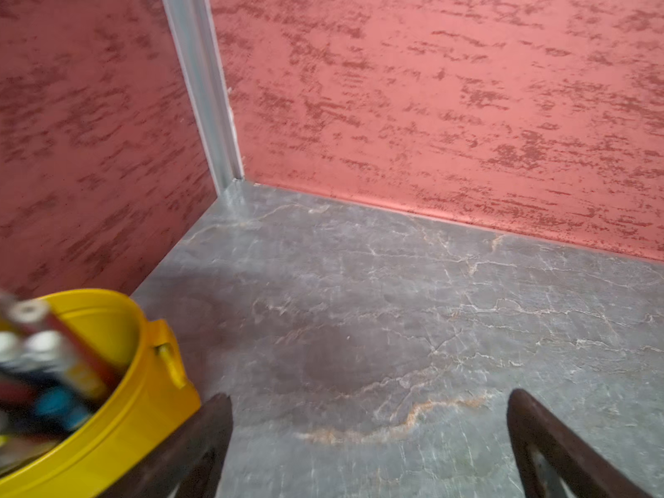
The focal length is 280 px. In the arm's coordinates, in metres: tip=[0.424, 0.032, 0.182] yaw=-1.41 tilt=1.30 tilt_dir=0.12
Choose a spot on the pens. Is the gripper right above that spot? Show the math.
Pens: at (39, 345)
Where the gripper would land: (341, 494)
Offset right in the image ≈ -0.102 m
Offset up in the image ≈ 0.008 m
Image right, in the arm's axes = (cos(yaw), sin(yaw)) = (cos(-1.41), sin(-1.41)) = (0.160, -0.987)
Image up, in the arm's axes = (-sin(yaw), cos(yaw)) = (0.987, 0.160)
Move = offset right × image right + offset up × image up = -0.102 × (0.160, -0.987) + 0.008 × (0.987, 0.160) = (-0.008, 0.102) m
Goal = tip + move = (0.424, 0.032) + (-0.008, 0.102) = (0.416, 0.134) m
Distance to move = √((-0.008)² + 0.102²) = 0.102 m
Lined up (within 0.02 m)? 0.102 ≥ 0.02, so no
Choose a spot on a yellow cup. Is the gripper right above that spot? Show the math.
Yellow cup: at (138, 414)
Where the gripper would land: (341, 494)
Offset right in the image ≈ -0.115 m
Offset up in the image ≈ 0.018 m
Image right, in the arm's axes = (cos(yaw), sin(yaw)) = (cos(-1.41), sin(-1.41)) = (0.160, -0.987)
Image up, in the arm's axes = (-sin(yaw), cos(yaw)) = (0.987, 0.160)
Move = offset right × image right + offset up × image up = -0.115 × (0.160, -0.987) + 0.018 × (0.987, 0.160) = (-0.001, 0.116) m
Goal = tip + move = (0.424, 0.032) + (-0.001, 0.116) = (0.423, 0.148) m
Distance to move = √((-0.001)² + 0.116²) = 0.116 m
Lined up (within 0.02 m)? 0.116 ≥ 0.02, so no
